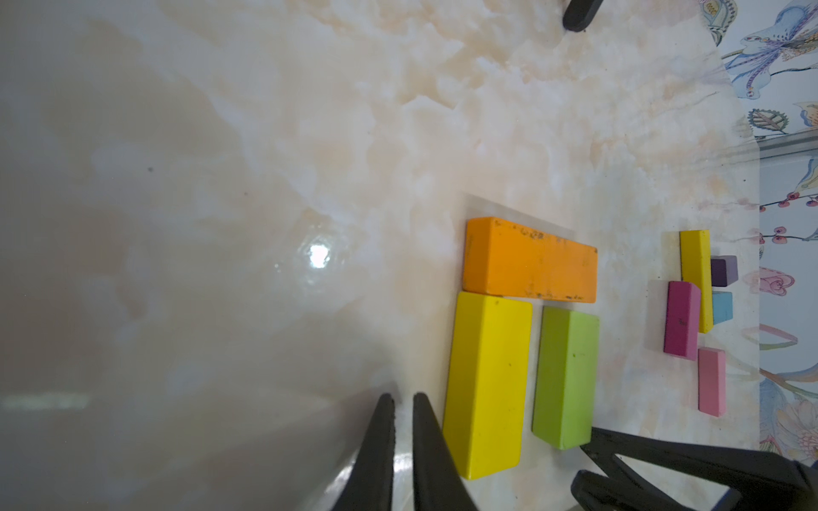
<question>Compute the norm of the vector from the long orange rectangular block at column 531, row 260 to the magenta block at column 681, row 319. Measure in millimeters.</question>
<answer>225 millimetres</answer>
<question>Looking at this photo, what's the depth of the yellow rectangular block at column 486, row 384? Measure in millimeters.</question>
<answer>104 millimetres</answer>
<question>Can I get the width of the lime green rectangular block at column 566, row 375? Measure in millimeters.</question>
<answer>31 millimetres</answer>
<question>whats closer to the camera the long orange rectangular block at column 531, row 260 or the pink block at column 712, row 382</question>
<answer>the long orange rectangular block</answer>
